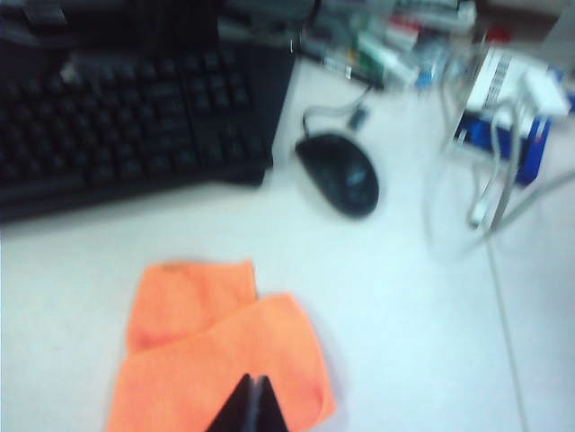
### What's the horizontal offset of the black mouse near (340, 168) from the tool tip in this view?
0.050 metres to the right

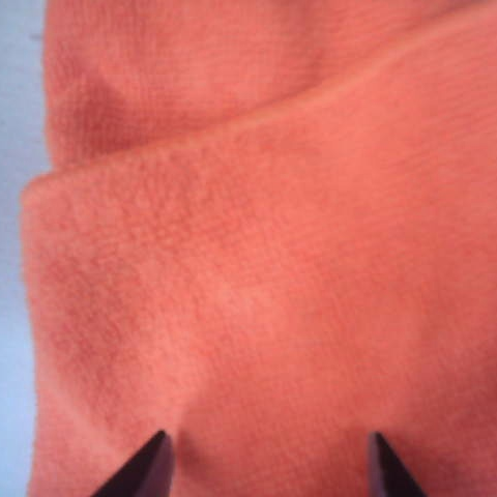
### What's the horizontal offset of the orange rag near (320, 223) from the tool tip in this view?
0.010 metres to the right

